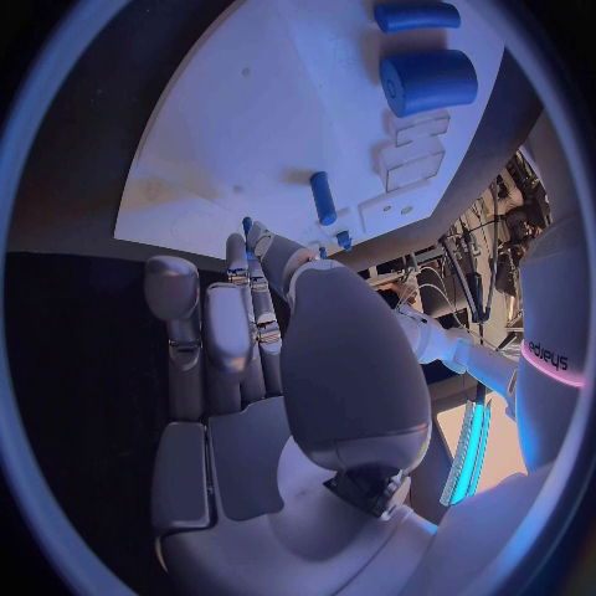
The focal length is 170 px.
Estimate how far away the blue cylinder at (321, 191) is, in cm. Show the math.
Actual span ≈ 4.0 cm
Edge pixels: (317, 173), (329, 224)
Span in pixels = sqrt((329 - 317)^2 + (224 - 173)^2) = 52 px
Distance = focal length * actual span / span in pixels = 170 * 4.0 / 52 = 13.1 cm
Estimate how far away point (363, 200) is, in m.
0.208
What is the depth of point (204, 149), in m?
0.092
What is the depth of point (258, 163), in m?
0.121
